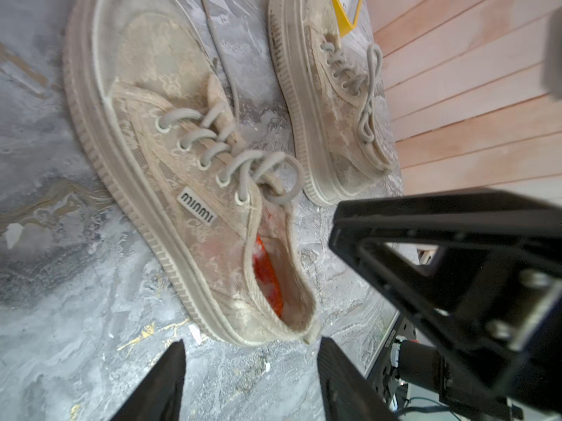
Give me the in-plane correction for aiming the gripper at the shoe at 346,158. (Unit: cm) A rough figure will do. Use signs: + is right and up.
(10, 3)
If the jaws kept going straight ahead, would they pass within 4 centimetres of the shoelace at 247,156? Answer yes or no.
No.
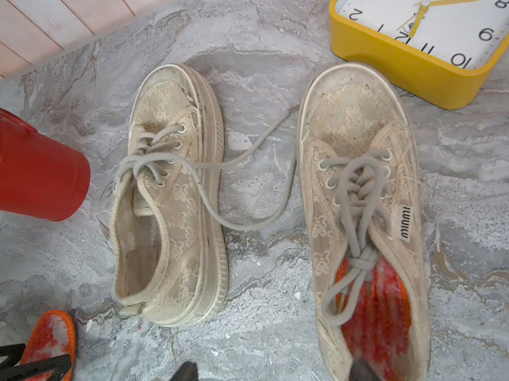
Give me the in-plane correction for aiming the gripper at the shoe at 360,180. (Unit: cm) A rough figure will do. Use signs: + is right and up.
(6, 3)
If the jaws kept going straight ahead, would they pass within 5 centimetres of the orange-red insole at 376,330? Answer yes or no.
No.
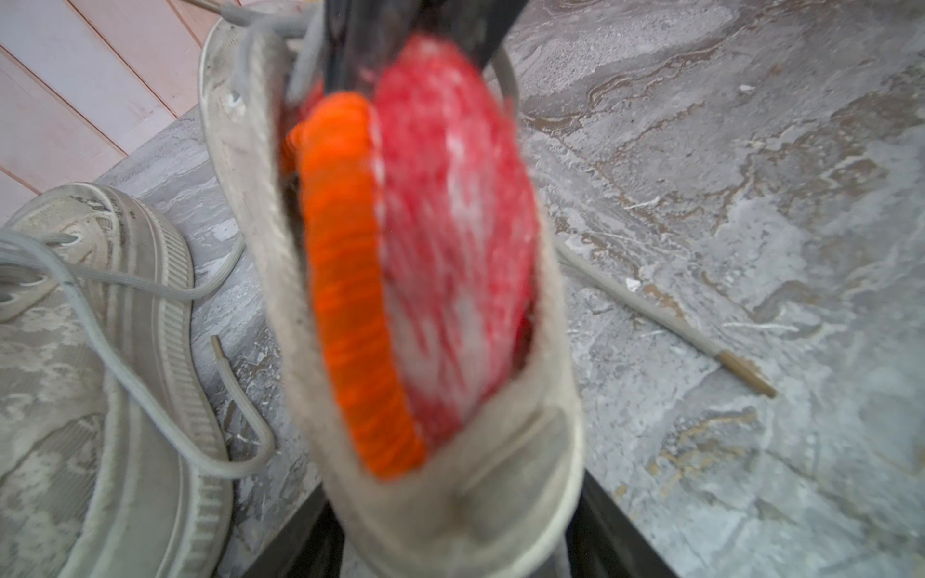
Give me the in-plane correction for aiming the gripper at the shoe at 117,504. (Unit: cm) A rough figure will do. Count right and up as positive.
(-10, -1)
